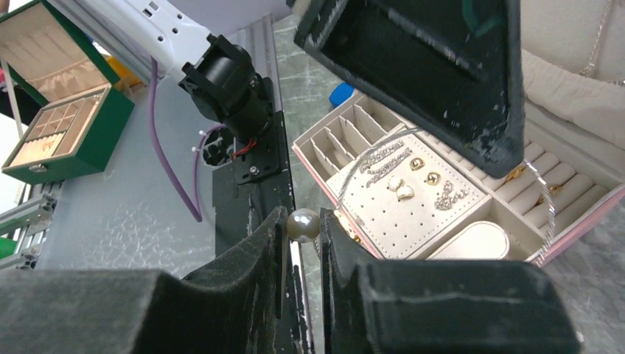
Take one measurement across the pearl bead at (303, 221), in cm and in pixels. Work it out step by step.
Physical size ≈ 1.5 cm
Opposite edges: (303, 208), (303, 243)
Size in pixels = 243 - 208 = 35 px
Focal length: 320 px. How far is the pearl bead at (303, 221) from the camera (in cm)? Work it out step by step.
Distance from the camera = focal length * physical size / size in pixels = 320 * 1.5 / 35 = 13.7 cm
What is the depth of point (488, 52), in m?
0.10
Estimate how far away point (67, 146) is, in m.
0.59
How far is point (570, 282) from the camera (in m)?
0.27
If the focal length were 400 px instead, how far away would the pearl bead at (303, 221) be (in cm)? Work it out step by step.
Distance from the camera = focal length * physical size / size in pixels = 400 * 1.5 / 35 = 17.1 cm
